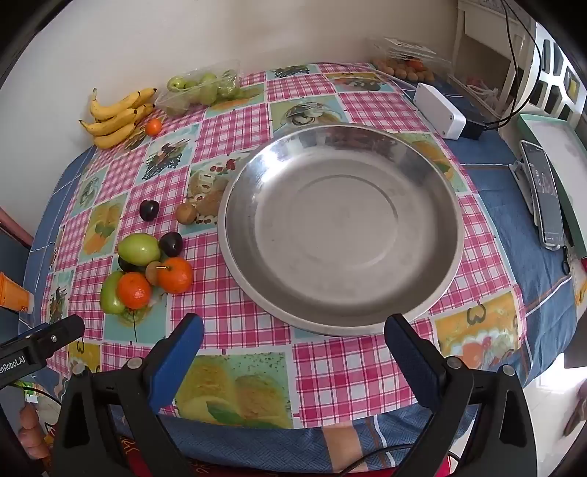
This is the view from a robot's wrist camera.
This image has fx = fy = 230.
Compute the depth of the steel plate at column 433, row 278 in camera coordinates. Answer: 16.1 cm
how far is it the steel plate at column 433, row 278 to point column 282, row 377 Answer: 15.0 cm
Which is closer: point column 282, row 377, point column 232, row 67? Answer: point column 282, row 377
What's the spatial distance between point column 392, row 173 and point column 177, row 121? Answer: 41.2 cm
